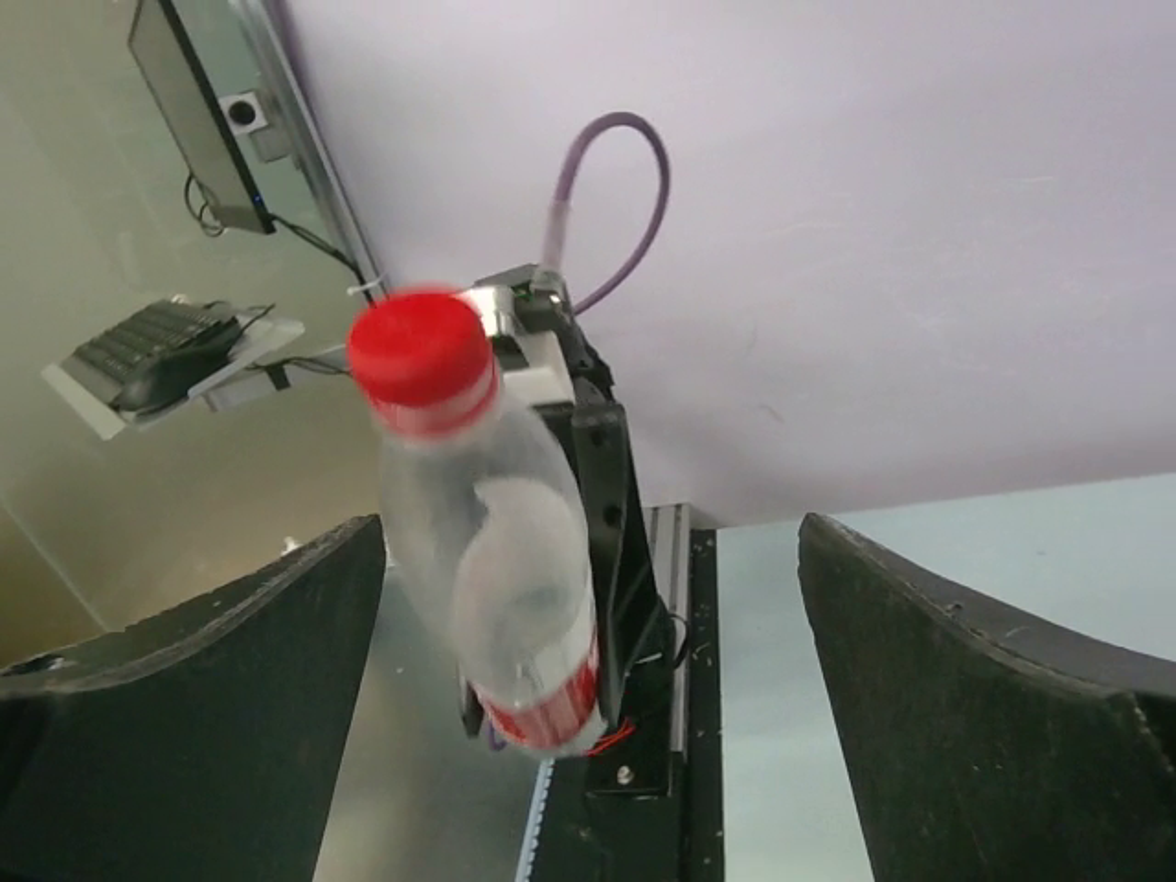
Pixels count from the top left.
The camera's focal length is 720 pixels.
the red cap camera distance - 5.9 inches.
width of the red cap - 1.1 inches.
